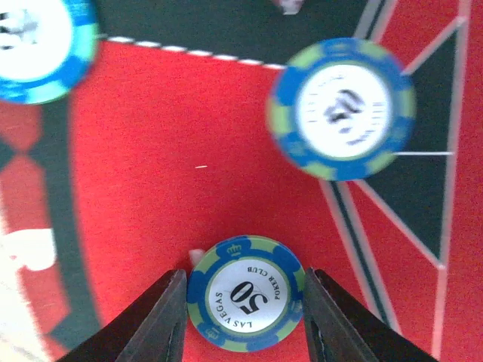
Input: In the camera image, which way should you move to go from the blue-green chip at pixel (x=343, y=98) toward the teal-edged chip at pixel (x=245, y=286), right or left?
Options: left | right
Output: left
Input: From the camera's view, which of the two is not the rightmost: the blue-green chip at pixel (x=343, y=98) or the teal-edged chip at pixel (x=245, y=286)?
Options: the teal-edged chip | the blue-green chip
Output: the teal-edged chip
